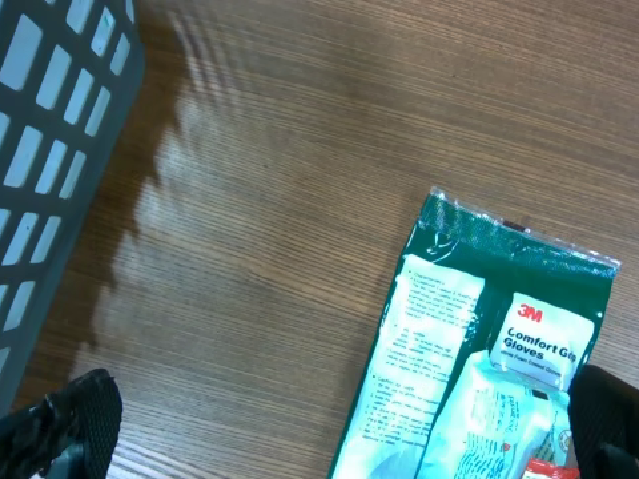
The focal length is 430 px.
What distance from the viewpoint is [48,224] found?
0.773ft

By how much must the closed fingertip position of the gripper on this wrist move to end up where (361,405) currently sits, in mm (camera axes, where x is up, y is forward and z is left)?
(-67, 167, -21)

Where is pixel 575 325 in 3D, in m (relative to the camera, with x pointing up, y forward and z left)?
(-0.055, 0.264, -0.164)

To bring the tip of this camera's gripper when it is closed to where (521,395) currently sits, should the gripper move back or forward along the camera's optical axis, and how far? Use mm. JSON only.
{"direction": "forward", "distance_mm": 134}

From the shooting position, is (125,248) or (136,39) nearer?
(136,39)

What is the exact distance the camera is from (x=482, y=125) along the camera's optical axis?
0.285m

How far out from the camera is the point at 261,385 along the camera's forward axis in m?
0.279

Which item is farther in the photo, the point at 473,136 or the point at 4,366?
the point at 473,136

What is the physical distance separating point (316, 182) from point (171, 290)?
11.7 centimetres

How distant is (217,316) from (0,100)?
163 millimetres

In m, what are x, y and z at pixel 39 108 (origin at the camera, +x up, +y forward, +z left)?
(0.055, 0.189, 0.118)

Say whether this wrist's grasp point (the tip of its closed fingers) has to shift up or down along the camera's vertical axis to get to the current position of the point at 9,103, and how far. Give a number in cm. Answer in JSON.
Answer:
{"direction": "up", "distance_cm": 8.6}

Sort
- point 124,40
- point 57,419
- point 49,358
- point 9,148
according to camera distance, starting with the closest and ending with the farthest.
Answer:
point 57,419 → point 9,148 → point 124,40 → point 49,358

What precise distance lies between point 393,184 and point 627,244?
0.540ft

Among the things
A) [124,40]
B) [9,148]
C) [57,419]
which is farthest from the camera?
[124,40]

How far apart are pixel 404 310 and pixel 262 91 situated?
0.170m

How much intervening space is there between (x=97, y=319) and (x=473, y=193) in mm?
258

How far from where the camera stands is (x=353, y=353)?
0.913 ft

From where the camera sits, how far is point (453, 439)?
0.786 ft

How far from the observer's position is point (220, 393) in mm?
279

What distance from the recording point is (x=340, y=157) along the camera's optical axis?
286 mm

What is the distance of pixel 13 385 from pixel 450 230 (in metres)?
0.284

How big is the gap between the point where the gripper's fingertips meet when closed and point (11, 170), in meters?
0.172

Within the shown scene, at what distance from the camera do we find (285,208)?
0.285 meters

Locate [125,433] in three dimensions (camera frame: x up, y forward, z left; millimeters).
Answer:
(-123, 280, 122)

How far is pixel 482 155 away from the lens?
0.284 meters

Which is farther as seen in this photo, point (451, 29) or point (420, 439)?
point (451, 29)
